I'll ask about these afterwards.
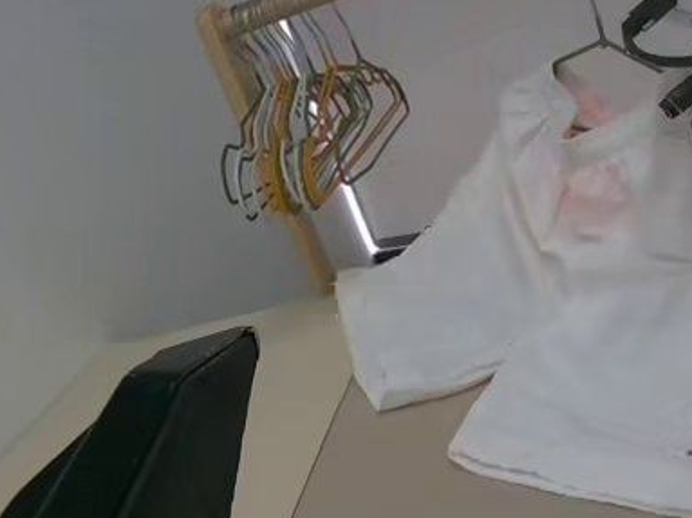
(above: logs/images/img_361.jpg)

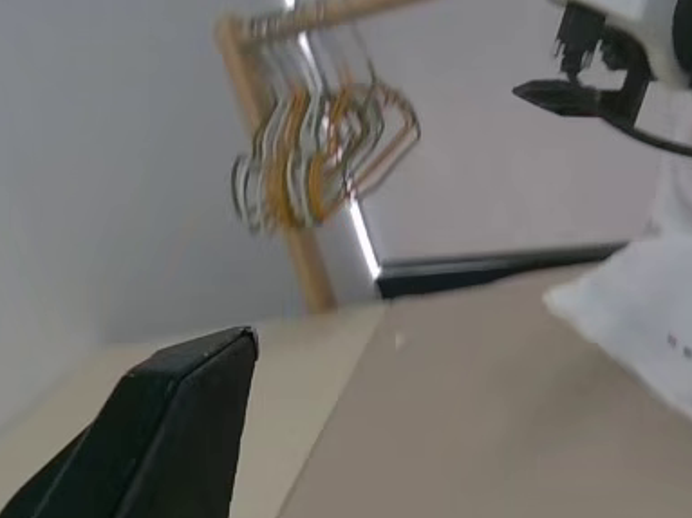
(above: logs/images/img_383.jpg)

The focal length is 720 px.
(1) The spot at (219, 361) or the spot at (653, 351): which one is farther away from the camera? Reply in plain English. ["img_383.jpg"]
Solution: Of the spot at (219, 361) and the spot at (653, 351), the more distant from the viewpoint is the spot at (653, 351).
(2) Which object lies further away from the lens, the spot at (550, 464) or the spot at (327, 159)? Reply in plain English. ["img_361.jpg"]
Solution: Depth comparison of the spot at (550, 464) and the spot at (327, 159): the farther is the spot at (327, 159).
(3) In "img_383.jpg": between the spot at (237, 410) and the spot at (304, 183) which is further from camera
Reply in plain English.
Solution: When the spot at (237, 410) and the spot at (304, 183) are compared by camera distance, the farther is the spot at (304, 183).
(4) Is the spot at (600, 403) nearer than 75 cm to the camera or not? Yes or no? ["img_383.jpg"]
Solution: yes
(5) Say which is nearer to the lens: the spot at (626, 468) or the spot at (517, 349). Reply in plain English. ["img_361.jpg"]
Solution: Of the spot at (626, 468) and the spot at (517, 349), the shallower in depth is the spot at (626, 468).
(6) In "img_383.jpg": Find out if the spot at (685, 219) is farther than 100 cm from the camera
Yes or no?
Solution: no
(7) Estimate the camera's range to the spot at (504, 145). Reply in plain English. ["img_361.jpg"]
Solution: The spot at (504, 145) appears at a camera distance of 56.8 cm.
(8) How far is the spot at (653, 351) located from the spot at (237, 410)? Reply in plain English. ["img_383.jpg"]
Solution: A string stretched from the spot at (653, 351) to the spot at (237, 410) would measure 47.6 cm.
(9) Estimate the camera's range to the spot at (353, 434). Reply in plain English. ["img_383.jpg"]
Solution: By my estimate, the spot at (353, 434) is 53.8 cm from the camera.
